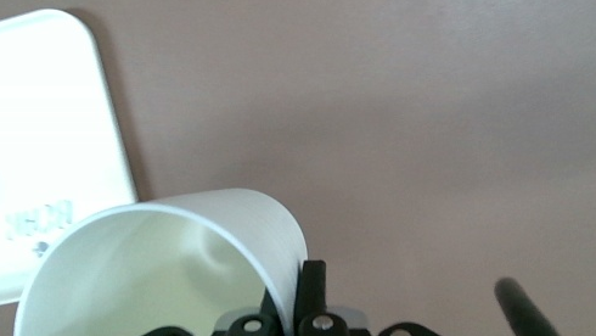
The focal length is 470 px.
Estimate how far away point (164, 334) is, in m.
0.11
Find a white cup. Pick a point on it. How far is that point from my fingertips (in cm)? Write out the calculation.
Where the fingertips would meet: pixel (297, 285), depth ≈ 16.4 cm
White cup: pixel (181, 261), depth ≈ 19.8 cm
Forward = object depth - fingertip depth = 19.8 - 16.4 = 3.4 cm
Right of the fingertips ≈ -5.1 cm
Down from the fingertips ≈ 0.2 cm
Total distance = sqrt(forward^2 + right^2 + down^2) = sqrt(3.4^2 + (-5.1)^2 + 0.2^2) = 6.1 cm
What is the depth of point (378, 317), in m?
0.36
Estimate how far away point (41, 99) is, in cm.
37.3
